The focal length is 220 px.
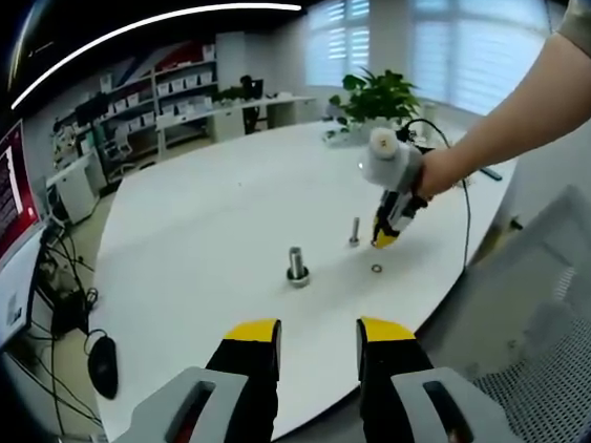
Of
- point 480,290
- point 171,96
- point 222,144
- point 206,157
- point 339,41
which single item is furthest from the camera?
point 171,96

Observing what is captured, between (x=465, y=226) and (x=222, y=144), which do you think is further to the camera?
(x=222, y=144)

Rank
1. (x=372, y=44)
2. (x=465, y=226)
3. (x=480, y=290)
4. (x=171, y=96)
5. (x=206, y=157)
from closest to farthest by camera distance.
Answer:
(x=480, y=290), (x=465, y=226), (x=206, y=157), (x=372, y=44), (x=171, y=96)

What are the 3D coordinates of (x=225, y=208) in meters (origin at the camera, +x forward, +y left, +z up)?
(0.559, 0.183, 0.034)

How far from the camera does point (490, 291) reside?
275 mm

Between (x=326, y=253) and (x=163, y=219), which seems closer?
(x=326, y=253)

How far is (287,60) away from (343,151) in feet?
14.543

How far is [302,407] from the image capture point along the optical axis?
195 millimetres

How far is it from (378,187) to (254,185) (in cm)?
36.3

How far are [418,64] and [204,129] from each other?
4.249 meters

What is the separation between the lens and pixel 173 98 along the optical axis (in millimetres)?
3886

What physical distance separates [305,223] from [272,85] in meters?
5.373

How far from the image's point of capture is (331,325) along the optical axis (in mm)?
287

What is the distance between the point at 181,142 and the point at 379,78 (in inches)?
180.69

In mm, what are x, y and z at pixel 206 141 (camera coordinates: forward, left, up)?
(3911, 1769, 1551)

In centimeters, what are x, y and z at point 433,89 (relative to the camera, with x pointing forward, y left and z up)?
(188.2, -155.5, 154.7)

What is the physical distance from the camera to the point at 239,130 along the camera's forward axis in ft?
9.377

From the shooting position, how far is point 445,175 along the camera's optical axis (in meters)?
0.242

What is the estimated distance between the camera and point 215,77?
4.100 meters

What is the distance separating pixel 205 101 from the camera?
9.012 feet

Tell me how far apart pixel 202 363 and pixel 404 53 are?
3203 millimetres

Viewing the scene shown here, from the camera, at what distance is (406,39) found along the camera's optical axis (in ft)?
5.908
